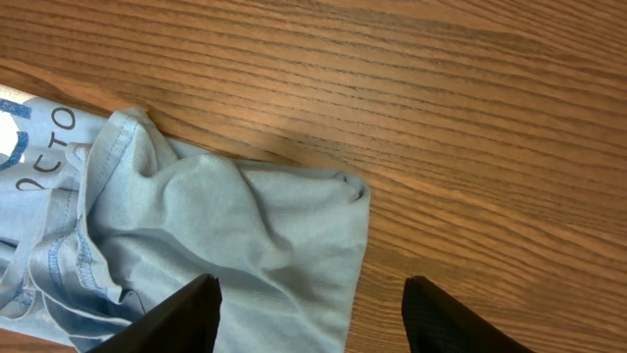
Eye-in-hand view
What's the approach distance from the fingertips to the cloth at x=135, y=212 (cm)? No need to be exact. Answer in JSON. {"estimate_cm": 8}
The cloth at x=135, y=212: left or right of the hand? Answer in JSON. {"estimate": "left"}
